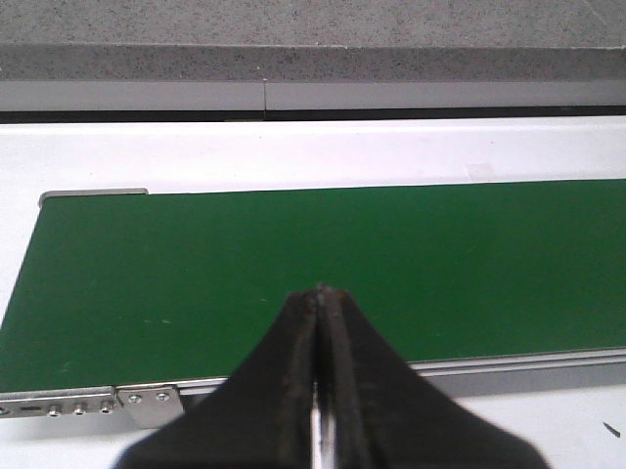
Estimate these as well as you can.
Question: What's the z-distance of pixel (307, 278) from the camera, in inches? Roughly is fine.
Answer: 13

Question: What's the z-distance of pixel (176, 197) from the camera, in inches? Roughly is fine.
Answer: 15

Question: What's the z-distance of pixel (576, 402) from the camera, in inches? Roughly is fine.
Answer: 14

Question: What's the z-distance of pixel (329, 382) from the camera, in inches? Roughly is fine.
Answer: 4

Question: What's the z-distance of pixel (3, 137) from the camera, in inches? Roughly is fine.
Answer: 20

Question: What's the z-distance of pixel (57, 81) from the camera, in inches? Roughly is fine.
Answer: 19

